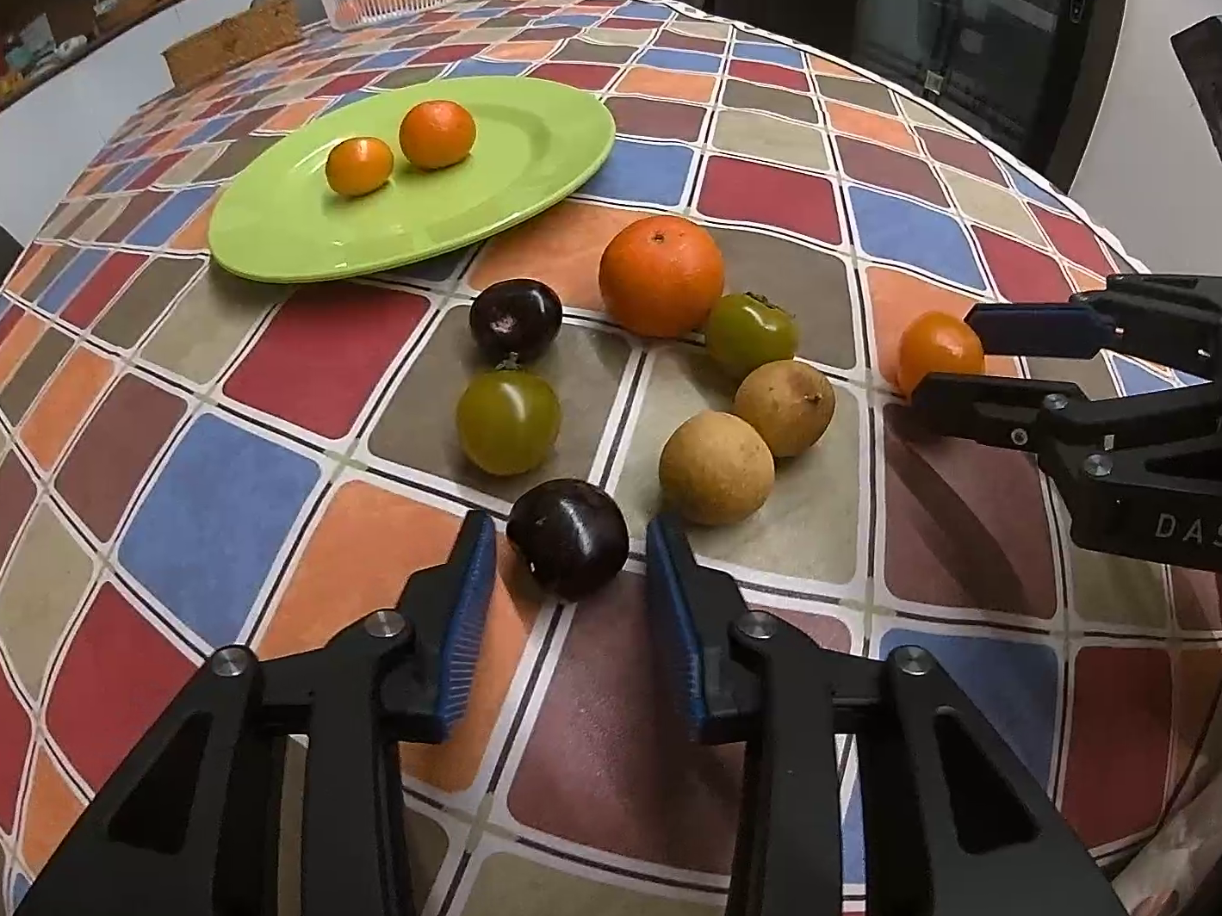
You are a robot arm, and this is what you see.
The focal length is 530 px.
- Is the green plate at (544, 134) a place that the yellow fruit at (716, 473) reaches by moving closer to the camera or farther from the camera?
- Farther.
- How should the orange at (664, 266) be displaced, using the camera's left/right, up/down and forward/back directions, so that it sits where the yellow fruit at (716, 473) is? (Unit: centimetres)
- Right: 0.6 centimeters, then down: 5.5 centimeters, then back: 3.5 centimeters.
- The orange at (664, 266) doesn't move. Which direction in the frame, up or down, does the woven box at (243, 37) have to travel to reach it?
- Down.
